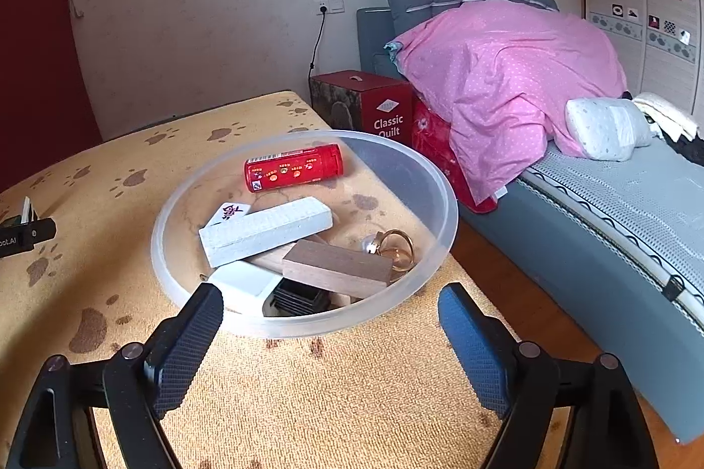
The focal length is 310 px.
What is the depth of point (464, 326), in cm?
8.7
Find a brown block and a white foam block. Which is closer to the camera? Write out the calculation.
Brown block: pixel (360, 274), depth: about 16.0 cm
White foam block: pixel (253, 233), depth: about 19.2 cm
Compare the depths: 16.0 < 19.2
Closer: brown block
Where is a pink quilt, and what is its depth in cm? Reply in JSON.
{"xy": [497, 69], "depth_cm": 88.5}
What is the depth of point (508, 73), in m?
0.849
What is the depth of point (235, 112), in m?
0.506
